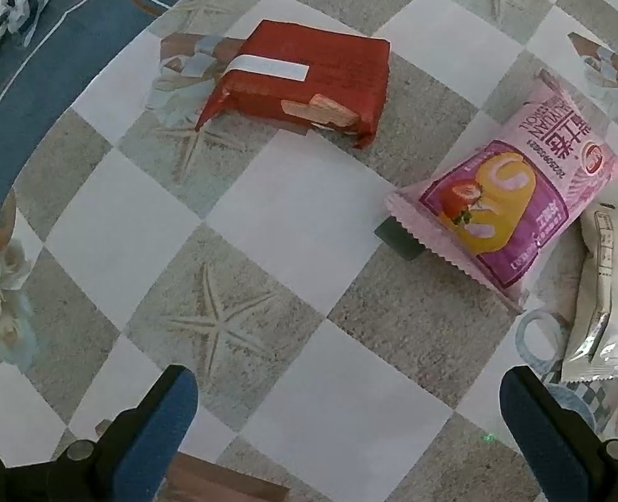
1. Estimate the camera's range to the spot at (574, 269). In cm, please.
14.9 cm
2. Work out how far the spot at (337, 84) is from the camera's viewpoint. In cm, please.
14.5 cm
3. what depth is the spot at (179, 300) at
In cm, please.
15.6 cm
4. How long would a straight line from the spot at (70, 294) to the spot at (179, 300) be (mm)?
60 mm
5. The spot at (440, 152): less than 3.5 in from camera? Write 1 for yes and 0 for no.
0
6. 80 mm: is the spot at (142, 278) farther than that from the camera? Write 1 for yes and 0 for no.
1
